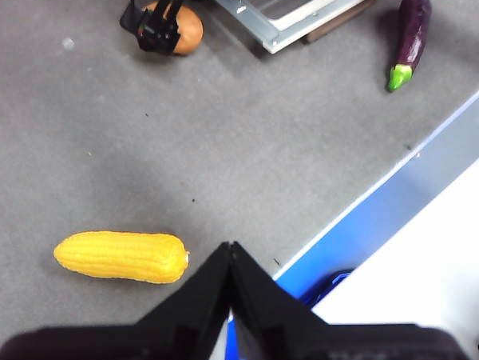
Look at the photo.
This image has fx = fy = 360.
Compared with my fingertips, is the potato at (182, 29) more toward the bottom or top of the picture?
Top
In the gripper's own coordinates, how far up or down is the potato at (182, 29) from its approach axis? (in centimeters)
8.9 cm up
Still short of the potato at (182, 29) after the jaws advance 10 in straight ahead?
Yes
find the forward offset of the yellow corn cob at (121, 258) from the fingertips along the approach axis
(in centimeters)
About 19.4 cm
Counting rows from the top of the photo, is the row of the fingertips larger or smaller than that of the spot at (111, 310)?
Smaller
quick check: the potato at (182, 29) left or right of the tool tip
Left
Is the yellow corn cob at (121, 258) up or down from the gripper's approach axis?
Down
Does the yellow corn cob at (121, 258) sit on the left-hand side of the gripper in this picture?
Yes
